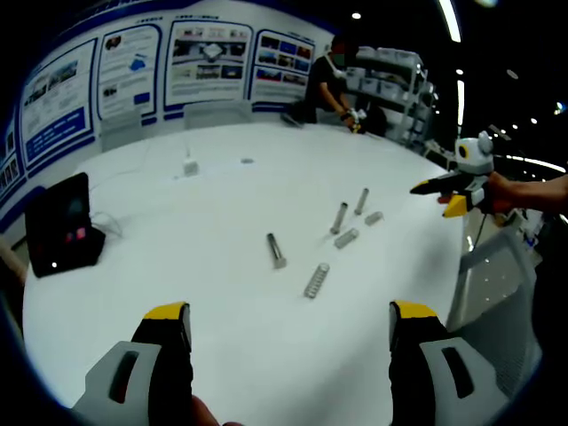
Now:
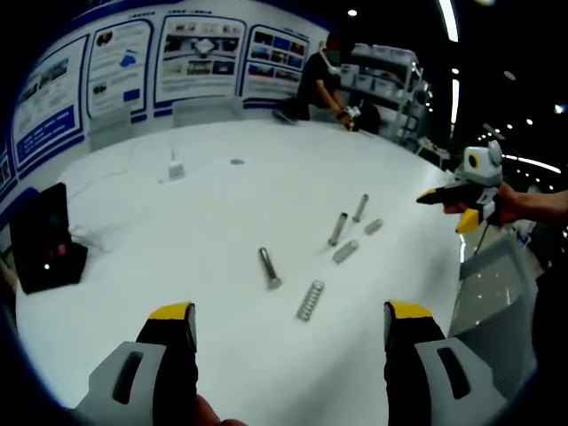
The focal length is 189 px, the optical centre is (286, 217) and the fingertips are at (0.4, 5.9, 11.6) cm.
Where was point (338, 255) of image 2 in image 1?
[339, 241]
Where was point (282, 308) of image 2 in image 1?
[288, 287]
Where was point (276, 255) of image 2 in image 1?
[282, 240]
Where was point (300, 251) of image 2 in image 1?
[304, 238]
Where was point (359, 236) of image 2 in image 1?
[360, 226]
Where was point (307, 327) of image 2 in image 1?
[312, 305]
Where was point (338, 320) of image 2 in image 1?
[341, 300]
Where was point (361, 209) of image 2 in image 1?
[362, 202]
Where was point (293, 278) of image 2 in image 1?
[298, 260]
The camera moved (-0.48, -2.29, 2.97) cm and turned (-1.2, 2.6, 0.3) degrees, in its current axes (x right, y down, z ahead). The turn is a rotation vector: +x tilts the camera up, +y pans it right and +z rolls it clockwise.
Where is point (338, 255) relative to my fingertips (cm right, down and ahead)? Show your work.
Match in image 1: (339, 241)
Lens distortion: small
Without the rotation = (339, 241) rotated by (1.2, -2.6, -0.3) degrees = (330, 236)
Shift in y = 236 − 255 = -19 px
Pixels from centre = 236 − 217 = 19 px
Depth = (focal length × move down − pixels from centre × move ahead) ÷ shift = (189 × (-2.29) − 19 × 2.97) ÷ (-19) = (-432.81 − 56.43) ÷ (-19) = -489.24 ÷ (-19) = 25.7 cm
Right of the camera ≈ 7.3 cm
Down from the camera ≈ 5.4 cm
From the fingertips = (right, down, depth) − fingertips = (7.3, 5.4, 25.7) − (0.4, 5.9, 11.6) = (6.9, -0.5, 14.1) cm
Between the fingers? no
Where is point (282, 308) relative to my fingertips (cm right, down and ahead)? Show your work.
Match in image 1: (288, 287)
Lens distortion: too large to triangulate
Estimated depth ≈ 19.8 cm
Right of the camera ≈ -0.5 cm
Down from the camera ≈ 10.4 cm
From the fingertips = (right, down, depth) − fingertips = (-0.5, 10.4, 19.8) − (0.4, 5.9, 11.6) = (-0.9, 4.5, 8.2) cm
Between the fingers? no
